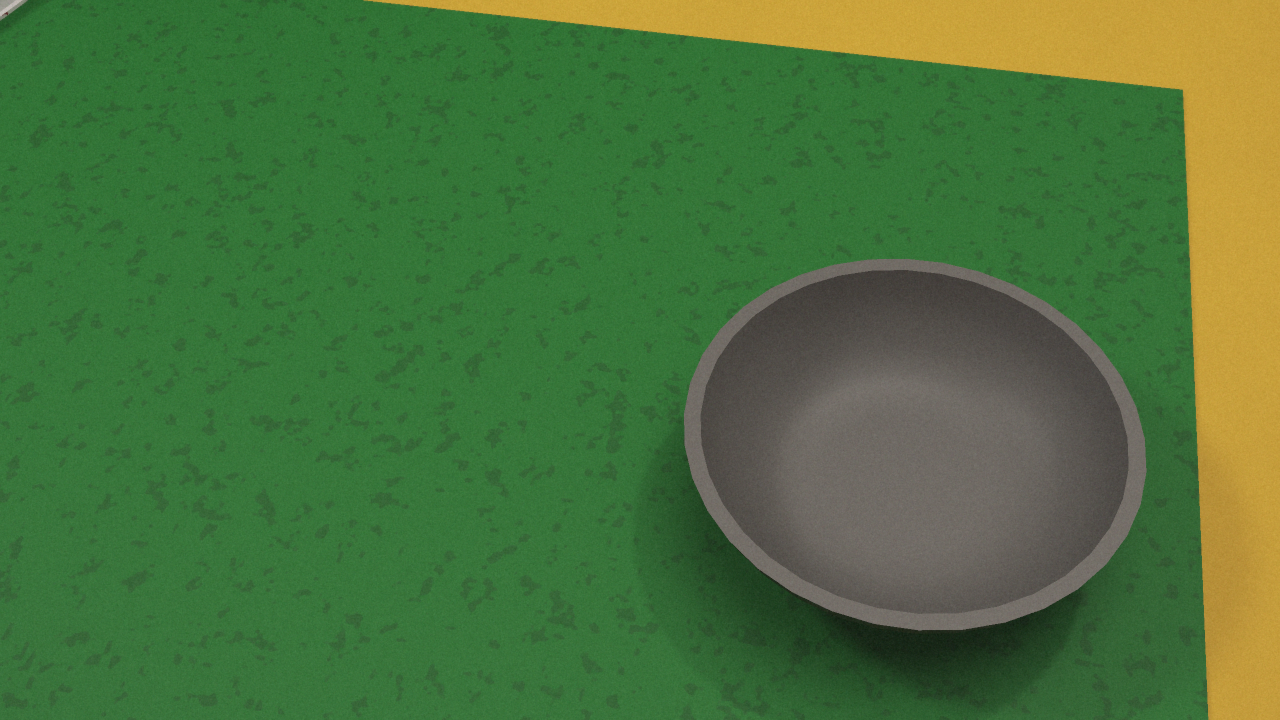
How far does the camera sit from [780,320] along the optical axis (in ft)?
0.920

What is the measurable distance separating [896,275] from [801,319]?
2.1 cm

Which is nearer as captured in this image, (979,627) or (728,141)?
(979,627)

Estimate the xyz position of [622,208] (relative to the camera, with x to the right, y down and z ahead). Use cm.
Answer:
(-0.4, -3.4, 32.6)

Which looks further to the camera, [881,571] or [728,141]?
[728,141]

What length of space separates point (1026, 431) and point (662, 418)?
0.232 ft

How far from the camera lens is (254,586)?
267 mm

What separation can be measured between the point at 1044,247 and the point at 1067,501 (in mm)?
73

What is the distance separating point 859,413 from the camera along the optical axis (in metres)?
0.283

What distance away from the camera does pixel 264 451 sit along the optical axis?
0.939 feet

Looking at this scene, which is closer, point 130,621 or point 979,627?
point 979,627

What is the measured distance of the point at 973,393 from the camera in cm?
28.3

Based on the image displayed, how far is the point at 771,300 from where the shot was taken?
278 millimetres

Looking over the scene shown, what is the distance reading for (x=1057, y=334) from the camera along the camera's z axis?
0.273 meters

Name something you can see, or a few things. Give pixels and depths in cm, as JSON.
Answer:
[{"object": "bowl", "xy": [914, 445], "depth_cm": 27.8}]

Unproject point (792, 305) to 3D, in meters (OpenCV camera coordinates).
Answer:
(0.030, -0.011, 0.281)

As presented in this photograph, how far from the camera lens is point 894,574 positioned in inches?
10.25

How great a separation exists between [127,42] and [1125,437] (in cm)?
26.2
